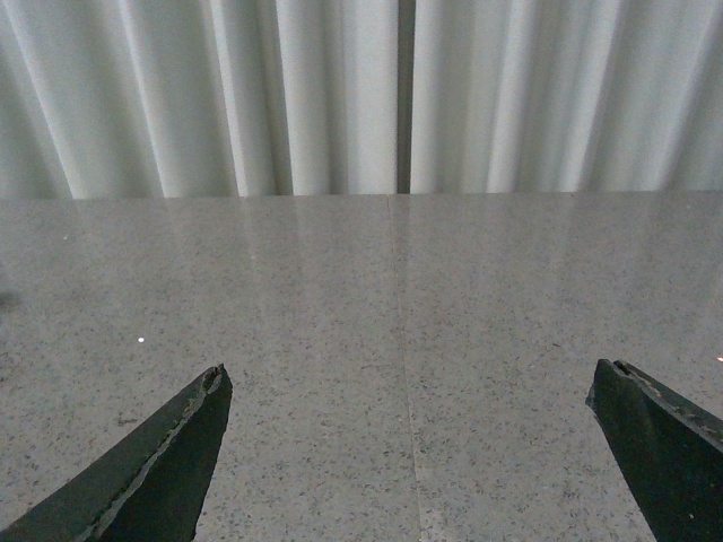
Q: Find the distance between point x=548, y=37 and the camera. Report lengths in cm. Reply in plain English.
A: I'd estimate 58.4cm.
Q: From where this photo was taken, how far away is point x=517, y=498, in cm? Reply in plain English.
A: 24.5cm from the camera.
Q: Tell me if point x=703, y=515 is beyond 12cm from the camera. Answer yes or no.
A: No
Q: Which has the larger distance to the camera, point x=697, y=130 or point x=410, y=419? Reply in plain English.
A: Looks like point x=697, y=130.
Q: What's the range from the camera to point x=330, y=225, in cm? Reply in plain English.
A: About 55.9cm from the camera.
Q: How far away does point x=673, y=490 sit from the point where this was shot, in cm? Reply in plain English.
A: Its depth is about 7.8cm.
